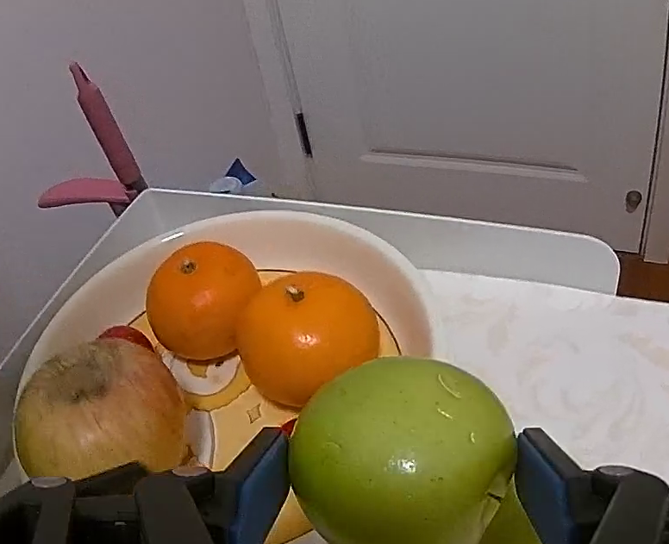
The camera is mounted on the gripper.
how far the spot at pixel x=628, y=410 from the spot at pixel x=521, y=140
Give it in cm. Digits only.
107.3
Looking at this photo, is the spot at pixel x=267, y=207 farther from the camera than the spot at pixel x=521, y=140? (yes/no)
no
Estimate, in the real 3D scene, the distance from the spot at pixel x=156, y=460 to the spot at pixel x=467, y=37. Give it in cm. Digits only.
108.4
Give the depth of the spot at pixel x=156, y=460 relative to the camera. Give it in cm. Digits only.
22.5
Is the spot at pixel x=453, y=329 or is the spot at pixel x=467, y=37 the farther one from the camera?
spot at pixel x=467, y=37
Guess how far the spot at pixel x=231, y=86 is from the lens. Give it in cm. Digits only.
126.0
